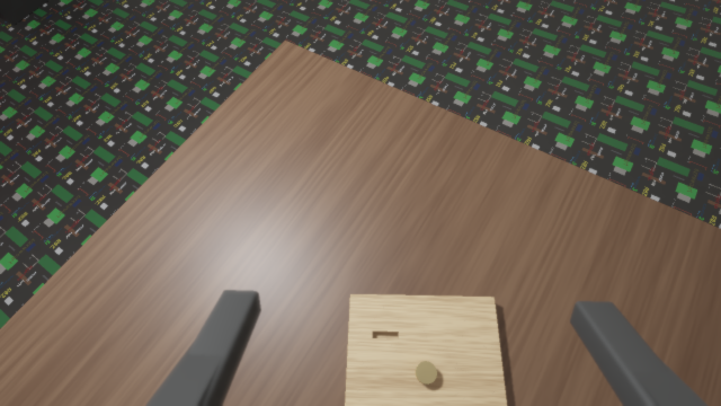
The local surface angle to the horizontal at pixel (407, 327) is 0°.
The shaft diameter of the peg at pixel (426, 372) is 0.6 inches.
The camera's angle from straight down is 27°.
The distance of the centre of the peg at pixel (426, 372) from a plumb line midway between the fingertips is 0.8 inches.
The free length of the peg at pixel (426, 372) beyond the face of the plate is 0.3 inches.
